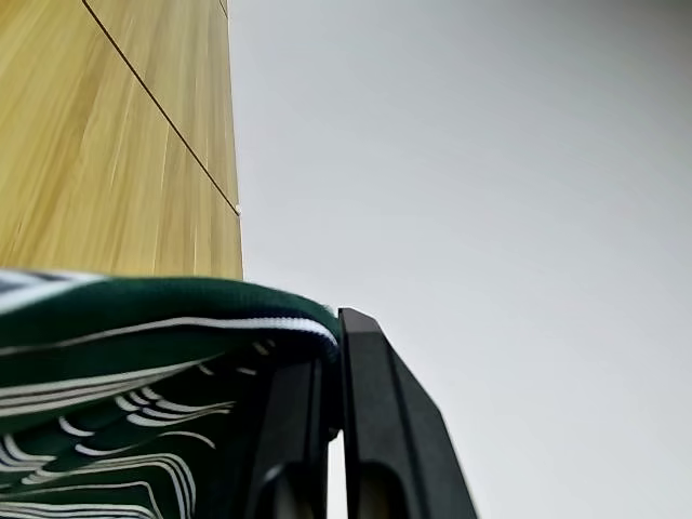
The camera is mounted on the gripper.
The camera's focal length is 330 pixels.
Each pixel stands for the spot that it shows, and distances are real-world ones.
- range the spot at pixel <117, 194> to the spot at pixel <93, 285>: 610 mm
- distant one of the spot at pixel <162, 502>, the spot at pixel <117, 194>: the spot at pixel <117, 194>
- camera-to-spot at pixel <67, 456> distance: 123 mm
- estimated depth of the spot at pixel <160, 236>: 638 mm
- the spot at pixel <87, 479> z distance from camera: 140 mm
- the spot at pixel <111, 228> depth: 530 mm
- the spot at pixel <93, 285> camera depth: 75 mm
